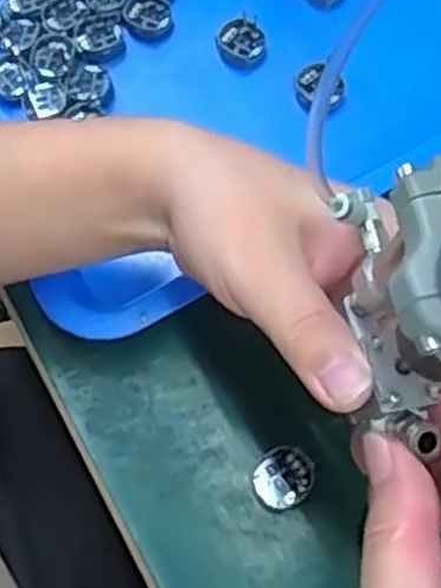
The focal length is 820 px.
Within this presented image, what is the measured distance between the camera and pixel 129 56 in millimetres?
469

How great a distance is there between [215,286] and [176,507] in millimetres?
145

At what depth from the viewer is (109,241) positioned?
342 millimetres

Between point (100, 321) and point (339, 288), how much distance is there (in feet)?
0.473

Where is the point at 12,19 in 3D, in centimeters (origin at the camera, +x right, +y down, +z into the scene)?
(-12.3, -16.2, 47.2)

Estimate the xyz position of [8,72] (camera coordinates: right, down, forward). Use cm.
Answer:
(-12.1, -12.7, 46.0)

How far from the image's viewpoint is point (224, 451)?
1.296 ft

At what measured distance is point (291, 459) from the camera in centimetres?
38.3

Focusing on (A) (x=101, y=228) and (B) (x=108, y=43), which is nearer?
(A) (x=101, y=228)

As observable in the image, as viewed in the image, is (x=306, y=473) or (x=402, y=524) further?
(x=306, y=473)

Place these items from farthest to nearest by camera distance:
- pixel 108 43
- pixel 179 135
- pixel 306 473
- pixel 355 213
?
pixel 108 43 > pixel 306 473 > pixel 179 135 > pixel 355 213

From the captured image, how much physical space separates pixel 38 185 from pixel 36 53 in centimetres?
16.6

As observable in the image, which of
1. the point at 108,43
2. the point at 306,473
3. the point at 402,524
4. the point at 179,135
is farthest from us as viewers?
the point at 108,43

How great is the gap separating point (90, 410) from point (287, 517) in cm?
10.6

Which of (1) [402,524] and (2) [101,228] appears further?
(2) [101,228]

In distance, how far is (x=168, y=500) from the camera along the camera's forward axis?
0.390m

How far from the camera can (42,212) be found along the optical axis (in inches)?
13.09

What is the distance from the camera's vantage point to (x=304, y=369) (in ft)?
0.833

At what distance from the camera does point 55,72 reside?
46.1cm

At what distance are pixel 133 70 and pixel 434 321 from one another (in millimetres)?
330

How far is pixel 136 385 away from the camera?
16.00 inches

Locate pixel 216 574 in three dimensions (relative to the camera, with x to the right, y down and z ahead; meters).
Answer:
(-0.002, 0.124, 0.378)

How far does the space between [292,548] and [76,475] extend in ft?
0.630
